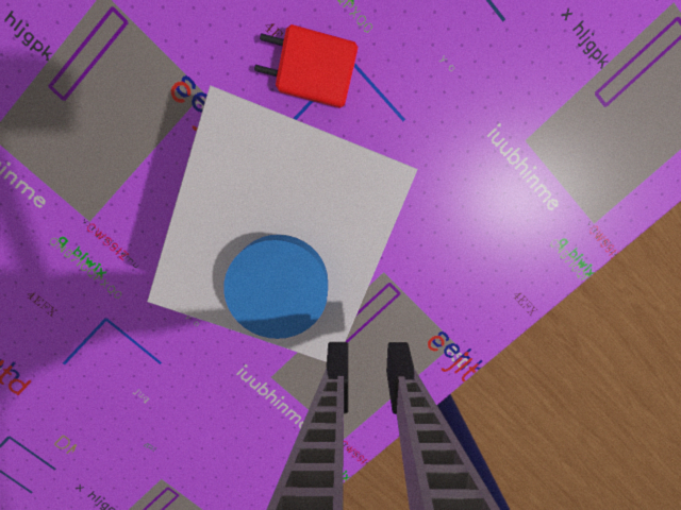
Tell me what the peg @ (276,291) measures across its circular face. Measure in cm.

5.5 cm

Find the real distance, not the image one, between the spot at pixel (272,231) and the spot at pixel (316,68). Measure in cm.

11.4 cm

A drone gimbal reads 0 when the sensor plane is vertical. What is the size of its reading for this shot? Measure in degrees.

76°

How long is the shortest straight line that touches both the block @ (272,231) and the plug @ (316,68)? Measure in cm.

1.7 cm

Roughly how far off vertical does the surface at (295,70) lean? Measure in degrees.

90°

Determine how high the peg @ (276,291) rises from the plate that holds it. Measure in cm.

1.7 cm

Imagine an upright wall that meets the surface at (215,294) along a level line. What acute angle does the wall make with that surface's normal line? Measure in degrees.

0°

